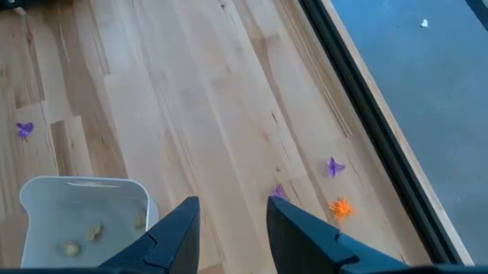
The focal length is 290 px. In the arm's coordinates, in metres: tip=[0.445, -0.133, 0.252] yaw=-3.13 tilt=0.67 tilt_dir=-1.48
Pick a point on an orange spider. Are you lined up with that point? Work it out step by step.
Orange spider: at (343, 210)
Where the gripper would land if it went straight down: (230, 237)
Error right in the picture ≈ 0.139 m
Error up in the picture ≈ 0.033 m
Picture right, in the arm's axes = (cos(yaw), sin(yaw)) = (cos(-3.13), sin(-3.13)) = (-1.000, -0.012)
Picture up, in the arm's axes = (-sin(yaw), cos(yaw)) = (0.012, -1.000)
Move = error right × picture right + error up × picture up = 0.139 × (-1.000, -0.012) + 0.033 × (0.012, -1.000) = (-0.139, -0.035) m
Goal = tip + move = (0.445, -0.133) + (-0.139, -0.035) = (0.306, -0.168) m
Distance to move = √((-0.139)² + (-0.035)²) = 0.143 m
Lined up (within 0.02 m)? 0.143 ≥ 0.02, so no
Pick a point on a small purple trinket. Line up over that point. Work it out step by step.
Small purple trinket: at (335, 167)
Where the gripper would land if it went straight down: (230, 237)
Error right in the picture ≈ 0.135 m
Error up in the picture ≈ 0.088 m
Picture right, in the arm's axes = (cos(yaw), sin(yaw)) = (cos(-3.13), sin(-3.13)) = (-1.000, -0.012)
Picture up, in the arm's axes = (-sin(yaw), cos(yaw)) = (0.012, -1.000)
Move = error right × picture right + error up × picture up = 0.135 × (-1.000, -0.012) + 0.088 × (0.012, -1.000) = (-0.134, -0.090) m
Goal = tip + move = (0.445, -0.133) + (-0.134, -0.090) = (0.311, -0.223) m
Distance to move = √((-0.134)² + (-0.090)²) = 0.161 m
Lined up already (within 0.02 m)? 0.161 ≥ 0.02, so no
